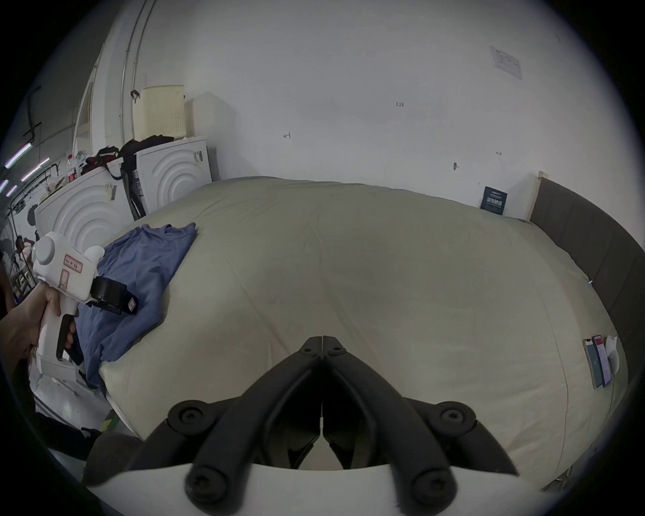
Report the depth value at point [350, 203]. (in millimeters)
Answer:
633 mm.
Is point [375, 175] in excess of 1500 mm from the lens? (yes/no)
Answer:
No.
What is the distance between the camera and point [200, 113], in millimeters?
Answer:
1016 mm.
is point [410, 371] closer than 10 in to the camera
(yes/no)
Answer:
Yes.
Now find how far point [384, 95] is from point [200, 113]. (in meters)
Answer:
1.361 m.
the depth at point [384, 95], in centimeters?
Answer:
71.8 cm.
